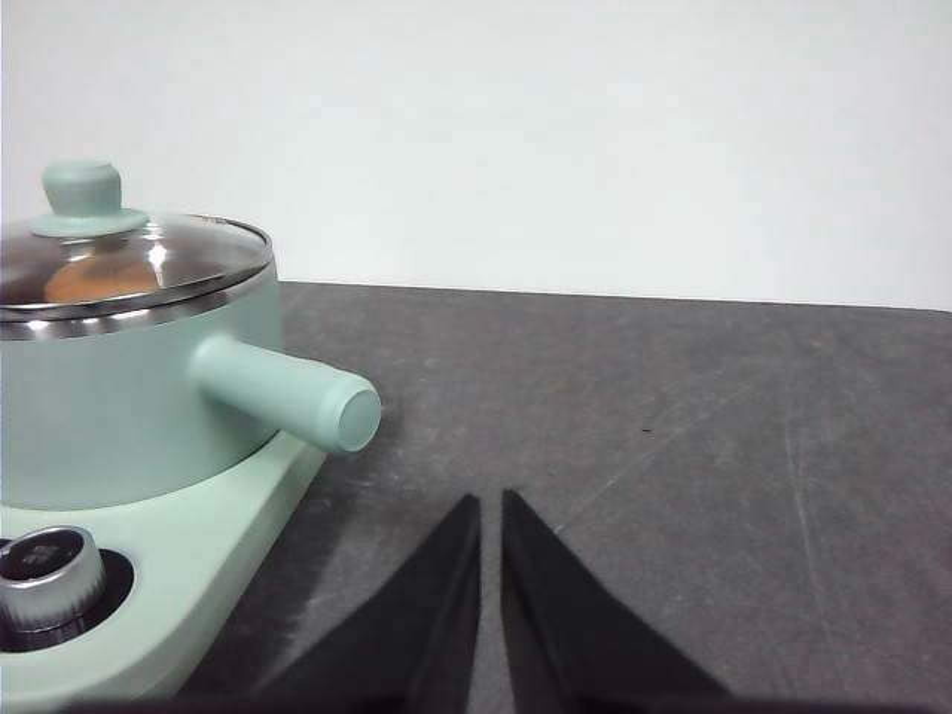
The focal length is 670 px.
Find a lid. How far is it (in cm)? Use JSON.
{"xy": [94, 259], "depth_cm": 28.0}
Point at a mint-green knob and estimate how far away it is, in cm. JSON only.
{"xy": [84, 189], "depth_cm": 29.5}
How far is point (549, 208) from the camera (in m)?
0.699
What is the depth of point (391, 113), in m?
0.675
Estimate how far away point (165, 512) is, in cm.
28.6
